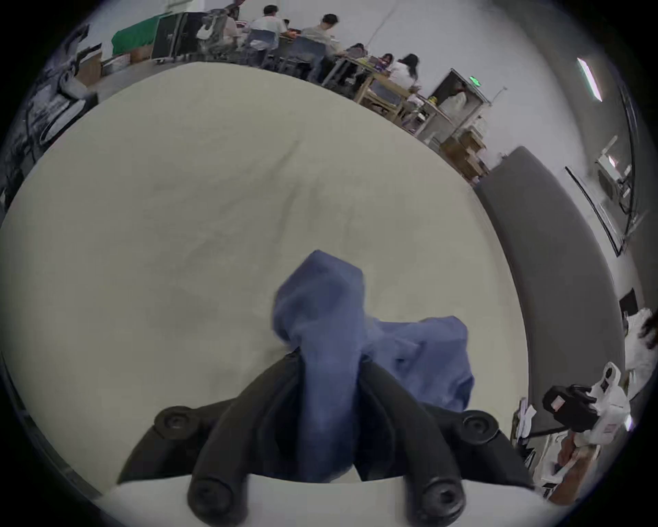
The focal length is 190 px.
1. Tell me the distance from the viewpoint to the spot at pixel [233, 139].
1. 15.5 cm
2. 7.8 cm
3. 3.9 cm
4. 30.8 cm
4
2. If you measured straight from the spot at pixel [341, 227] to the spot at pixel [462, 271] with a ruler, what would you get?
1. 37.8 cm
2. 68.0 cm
1
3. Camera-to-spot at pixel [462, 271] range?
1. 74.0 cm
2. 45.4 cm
2
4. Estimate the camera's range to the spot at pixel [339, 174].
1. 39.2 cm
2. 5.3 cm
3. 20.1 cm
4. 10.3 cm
1
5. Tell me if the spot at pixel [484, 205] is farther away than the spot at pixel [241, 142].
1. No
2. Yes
2
